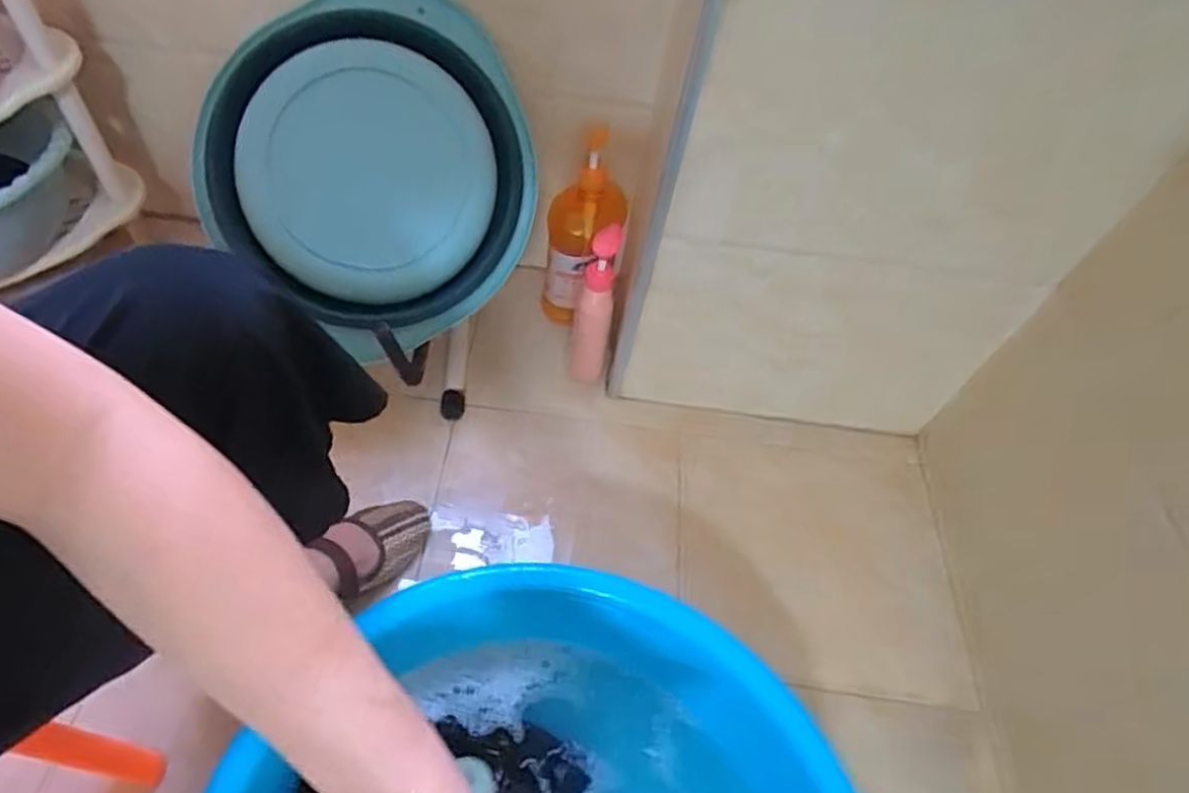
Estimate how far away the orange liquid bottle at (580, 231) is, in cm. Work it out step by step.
Opposite edges: (599, 124), (558, 322)
Real size ~ 27.6 cm
Size in pixels = sqrt((599 - 558)**2 + (322 - 124)**2) = 202 px
Focal length ~ 670 px
Depth = focal length * real size / size in pixels = 670 * 27.6 / 202 = 91.5 cm
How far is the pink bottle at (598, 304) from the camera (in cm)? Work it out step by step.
Opposite edges: (606, 226), (582, 383)
Real size ~ 20.7 cm
Size in pixels = sqrt((606 - 582)**2 + (383 - 226)**2) = 159 px
Depth = focal length * real size / size in pixels = 670 * 20.7 / 159 = 87.2 cm
